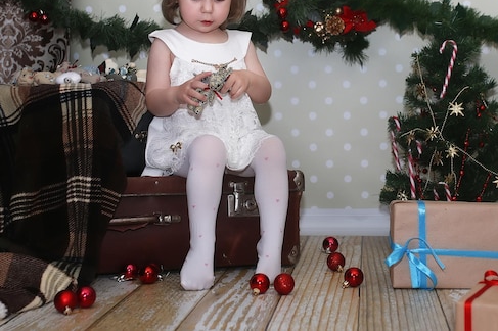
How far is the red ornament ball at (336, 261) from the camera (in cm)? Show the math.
Opposite edges: (336, 251), (336, 271)
Actual size ≈ 5.6 cm
Apparent size = 271 − 251 = 20 px
Focal length ≈ 720 px
Distance from the camera = focal length × actual size / apparent size = 720 × 5.6 / 20 = 201.6 cm
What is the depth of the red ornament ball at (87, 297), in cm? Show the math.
Opposite edges: (86, 285), (86, 308)
Actual size ≈ 5.2 cm
Apparent size = 308 − 285 = 23 px
Distance from the camera = focal length × actual size / apparent size = 720 × 5.2 / 23 = 162.8 cm
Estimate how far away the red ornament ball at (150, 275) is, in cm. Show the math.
Opposite edges: (150, 263), (150, 284)
Actual size ≈ 5.4 cm
Apparent size = 284 − 263 = 21 px
Distance from the camera = focal length × actual size / apparent size = 720 × 5.4 / 21 = 185.1 cm
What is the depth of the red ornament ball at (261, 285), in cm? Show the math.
Opposite edges: (259, 272), (259, 294)
Actual size ≈ 5.3 cm
Apparent size = 294 − 272 = 22 px
Distance from the camera = focal length × actual size / apparent size = 720 × 5.3 / 22 = 173.5 cm
